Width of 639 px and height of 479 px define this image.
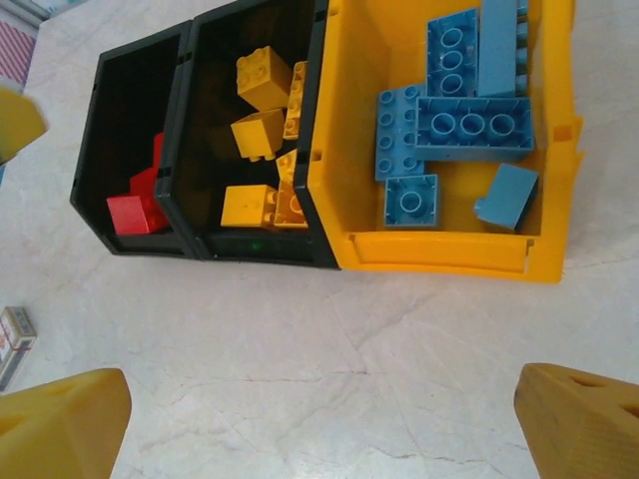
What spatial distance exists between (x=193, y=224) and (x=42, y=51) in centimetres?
55.6

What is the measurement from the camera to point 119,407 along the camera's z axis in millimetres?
90

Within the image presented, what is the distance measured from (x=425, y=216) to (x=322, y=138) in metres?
0.075

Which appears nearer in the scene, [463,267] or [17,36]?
[463,267]

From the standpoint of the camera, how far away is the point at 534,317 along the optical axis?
0.216m

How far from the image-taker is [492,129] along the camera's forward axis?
0.211 metres

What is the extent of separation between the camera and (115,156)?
35.3cm

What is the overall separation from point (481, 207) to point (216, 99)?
20.8 centimetres

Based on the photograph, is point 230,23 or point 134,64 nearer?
point 230,23

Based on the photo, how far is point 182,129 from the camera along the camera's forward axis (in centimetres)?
27.5

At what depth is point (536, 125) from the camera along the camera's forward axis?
0.200m

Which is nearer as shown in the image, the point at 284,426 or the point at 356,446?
the point at 356,446

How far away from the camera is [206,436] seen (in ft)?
1.036

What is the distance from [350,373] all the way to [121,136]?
28.9 cm

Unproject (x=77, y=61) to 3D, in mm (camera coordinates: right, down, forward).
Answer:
(-334, -252, 546)

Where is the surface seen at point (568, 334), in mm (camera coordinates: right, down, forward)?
(135, 50, 207)

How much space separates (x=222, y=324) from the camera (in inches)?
12.91

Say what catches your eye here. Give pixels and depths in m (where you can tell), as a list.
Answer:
- small card [12, 337]
- yellow-orange bin [439, 251]: 0.206 m
